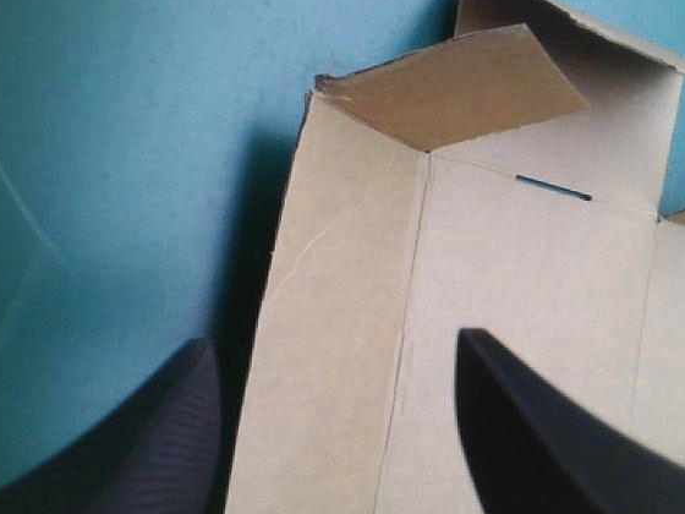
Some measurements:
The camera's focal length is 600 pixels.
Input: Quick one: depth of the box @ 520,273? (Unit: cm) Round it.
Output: approximately 37 cm
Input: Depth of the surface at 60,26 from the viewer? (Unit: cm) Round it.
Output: approximately 25 cm
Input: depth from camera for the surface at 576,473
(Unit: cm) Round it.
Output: approximately 7 cm
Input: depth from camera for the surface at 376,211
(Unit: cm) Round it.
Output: approximately 31 cm
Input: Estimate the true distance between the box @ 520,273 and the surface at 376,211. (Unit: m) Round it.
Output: approximately 0.11 m
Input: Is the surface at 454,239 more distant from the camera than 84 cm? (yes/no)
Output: no
